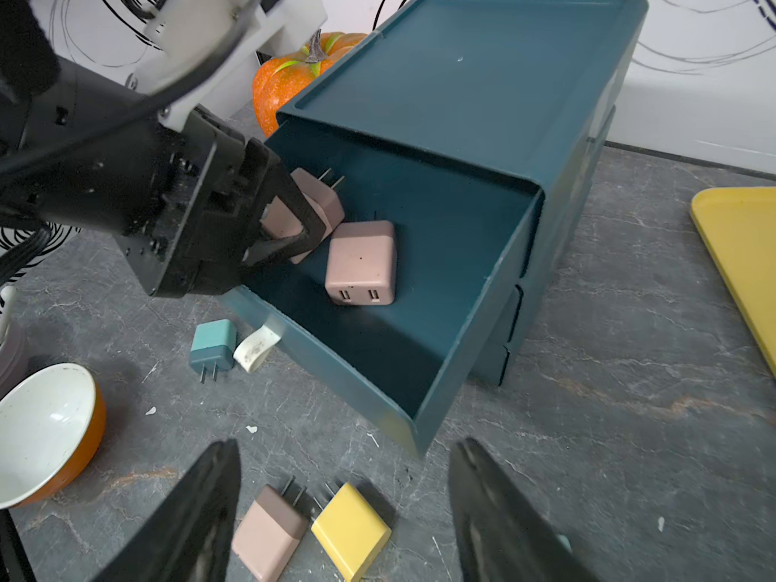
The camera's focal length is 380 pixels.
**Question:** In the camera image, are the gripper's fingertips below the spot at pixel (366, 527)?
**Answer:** no

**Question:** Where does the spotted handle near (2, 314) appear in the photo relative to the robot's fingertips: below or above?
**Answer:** above

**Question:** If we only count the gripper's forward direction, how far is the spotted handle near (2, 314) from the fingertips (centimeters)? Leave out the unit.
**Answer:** 24.4

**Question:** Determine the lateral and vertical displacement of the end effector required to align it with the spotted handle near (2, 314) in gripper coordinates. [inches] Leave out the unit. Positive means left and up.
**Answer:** [13.5, -5.6]

